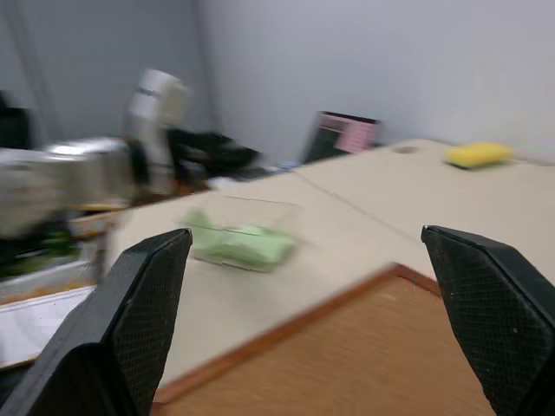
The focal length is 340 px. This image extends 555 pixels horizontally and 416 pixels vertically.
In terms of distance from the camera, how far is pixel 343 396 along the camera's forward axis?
240mm

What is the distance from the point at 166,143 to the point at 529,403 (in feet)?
1.01

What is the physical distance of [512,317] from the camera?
0.212 feet

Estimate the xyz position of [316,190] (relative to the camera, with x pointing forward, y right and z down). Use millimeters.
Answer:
(657, 83, -33)

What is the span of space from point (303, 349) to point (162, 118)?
23.7cm

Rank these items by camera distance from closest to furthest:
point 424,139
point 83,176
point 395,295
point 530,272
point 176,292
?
point 530,272, point 176,292, point 83,176, point 395,295, point 424,139

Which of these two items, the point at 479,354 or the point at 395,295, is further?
the point at 395,295

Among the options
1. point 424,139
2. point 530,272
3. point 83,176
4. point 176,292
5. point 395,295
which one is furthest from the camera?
point 424,139

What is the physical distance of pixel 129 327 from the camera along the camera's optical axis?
62 millimetres

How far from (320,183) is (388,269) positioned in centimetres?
34.3

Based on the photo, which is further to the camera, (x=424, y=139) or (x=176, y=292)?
(x=424, y=139)

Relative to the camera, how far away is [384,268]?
388 millimetres

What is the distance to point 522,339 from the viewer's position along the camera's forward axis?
62mm

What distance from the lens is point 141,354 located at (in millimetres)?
67

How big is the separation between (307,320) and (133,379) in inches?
10.57

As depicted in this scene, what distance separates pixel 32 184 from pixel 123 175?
69 mm

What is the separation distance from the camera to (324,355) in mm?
276

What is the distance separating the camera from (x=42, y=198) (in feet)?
0.89

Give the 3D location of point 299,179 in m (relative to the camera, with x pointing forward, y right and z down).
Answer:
(0.729, 0.057, -0.059)

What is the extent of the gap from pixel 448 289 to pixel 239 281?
1.092 ft

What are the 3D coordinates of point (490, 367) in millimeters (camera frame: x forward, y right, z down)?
(71, 46, 34)

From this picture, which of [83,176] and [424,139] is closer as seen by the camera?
[83,176]

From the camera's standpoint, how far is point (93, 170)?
11.38 inches
